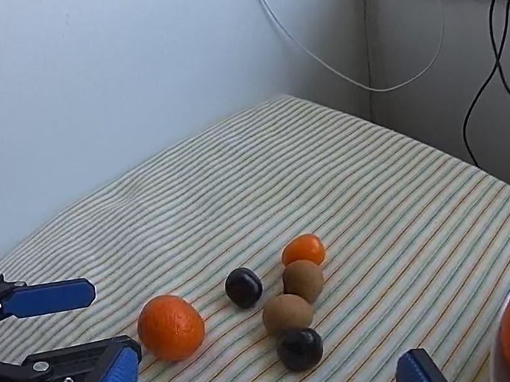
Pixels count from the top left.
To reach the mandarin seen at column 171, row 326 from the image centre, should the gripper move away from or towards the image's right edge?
Away from.
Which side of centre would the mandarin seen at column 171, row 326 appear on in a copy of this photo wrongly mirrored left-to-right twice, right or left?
Left.
